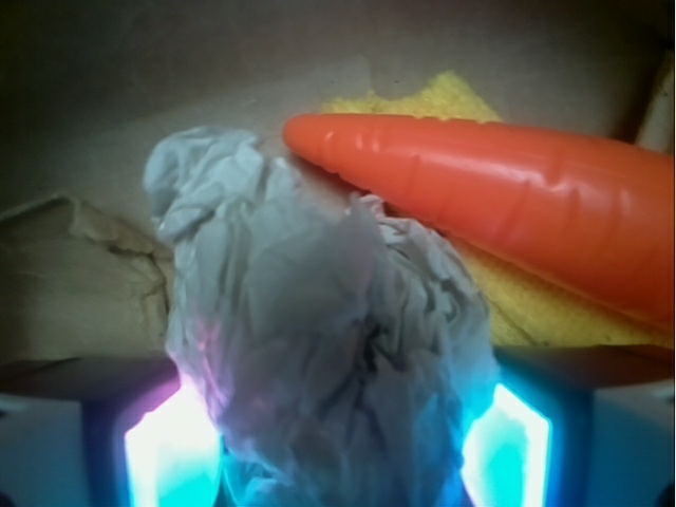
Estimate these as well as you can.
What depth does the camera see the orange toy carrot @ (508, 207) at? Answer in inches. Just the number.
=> 2.1
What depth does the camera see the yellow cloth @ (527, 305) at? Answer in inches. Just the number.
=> 2.8
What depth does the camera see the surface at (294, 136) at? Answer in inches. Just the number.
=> 2.7
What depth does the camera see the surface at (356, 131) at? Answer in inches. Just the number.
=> 2.5
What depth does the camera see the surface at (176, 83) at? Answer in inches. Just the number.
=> 2.7
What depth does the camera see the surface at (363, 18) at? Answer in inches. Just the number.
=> 2.8
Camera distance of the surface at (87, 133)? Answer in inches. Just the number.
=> 2.7
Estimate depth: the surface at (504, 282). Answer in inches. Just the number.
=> 2.8
